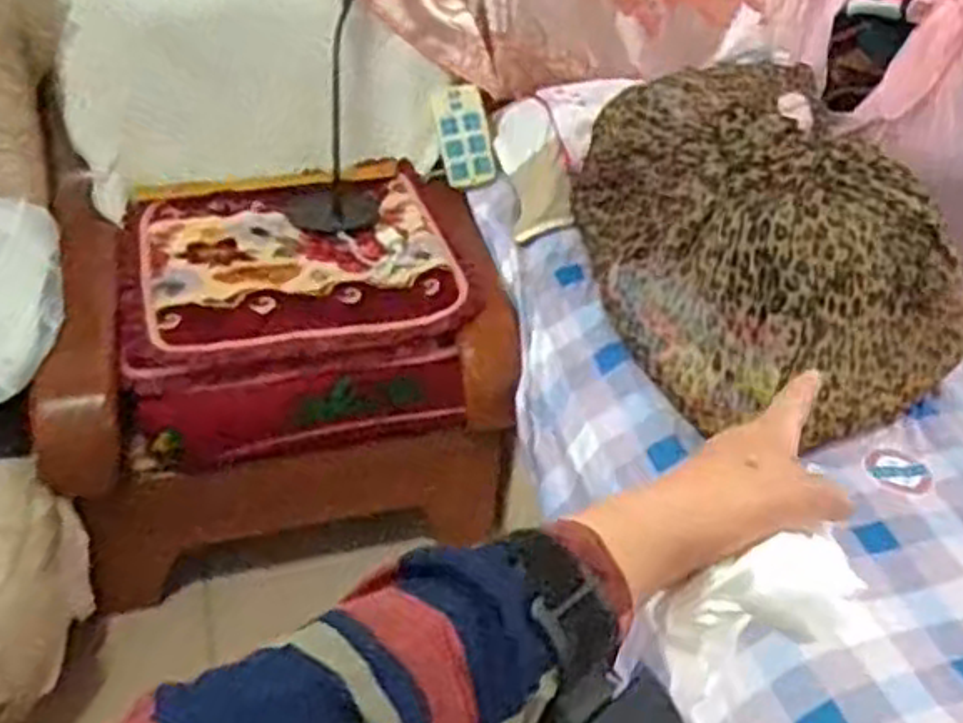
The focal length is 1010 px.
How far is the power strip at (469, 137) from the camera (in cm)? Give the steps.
Edge pixels: (454, 84), (474, 188)
Physical size ≈ 19.9 cm
Size in the image = √((474 − 454)² + (188 − 84)²) = 106 px
Distance = focal length × physical size / size in the image = 1010 × 19.9 / 106 = 189.6 cm
